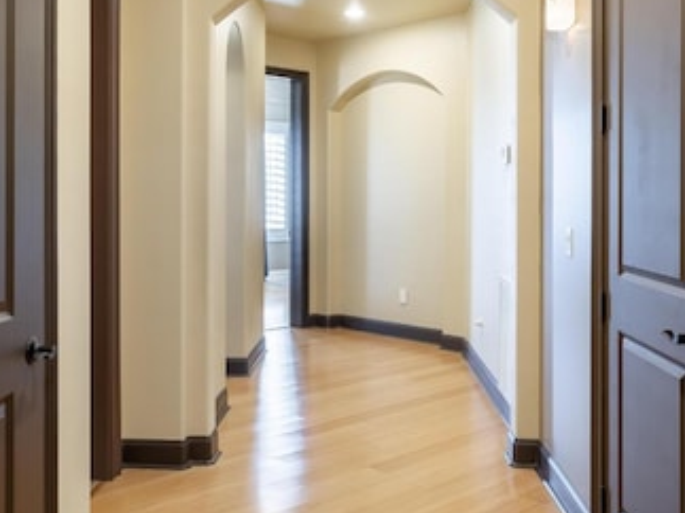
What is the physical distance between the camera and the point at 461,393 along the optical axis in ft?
16.0

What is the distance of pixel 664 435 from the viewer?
6.92 feet

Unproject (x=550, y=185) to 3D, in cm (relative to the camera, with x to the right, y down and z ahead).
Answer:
(90, -31, 324)

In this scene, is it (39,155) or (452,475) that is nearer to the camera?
(39,155)

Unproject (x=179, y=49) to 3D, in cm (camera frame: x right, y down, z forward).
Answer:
(-73, -93, 329)

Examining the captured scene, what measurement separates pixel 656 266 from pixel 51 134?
65.8 inches

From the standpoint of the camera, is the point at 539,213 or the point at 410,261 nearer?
the point at 539,213

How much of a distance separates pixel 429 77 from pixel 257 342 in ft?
8.29

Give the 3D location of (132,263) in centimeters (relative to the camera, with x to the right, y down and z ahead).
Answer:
(-96, 3, 340)

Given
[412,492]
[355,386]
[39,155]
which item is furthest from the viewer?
[355,386]

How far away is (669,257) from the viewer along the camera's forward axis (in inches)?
80.3

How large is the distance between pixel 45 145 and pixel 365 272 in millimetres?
5226

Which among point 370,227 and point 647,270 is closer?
point 647,270

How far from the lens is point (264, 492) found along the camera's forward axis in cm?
326

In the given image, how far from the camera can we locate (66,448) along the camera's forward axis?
208cm

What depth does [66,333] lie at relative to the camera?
6.67ft

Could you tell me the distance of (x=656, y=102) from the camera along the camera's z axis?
2091 mm

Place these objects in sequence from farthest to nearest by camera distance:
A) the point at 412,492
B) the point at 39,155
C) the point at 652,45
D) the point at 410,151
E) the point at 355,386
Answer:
the point at 410,151
the point at 355,386
the point at 412,492
the point at 652,45
the point at 39,155

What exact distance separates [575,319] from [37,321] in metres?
1.97

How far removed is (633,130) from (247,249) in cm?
351

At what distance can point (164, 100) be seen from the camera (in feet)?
10.9

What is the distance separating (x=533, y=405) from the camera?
352 centimetres

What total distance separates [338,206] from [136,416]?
153 inches
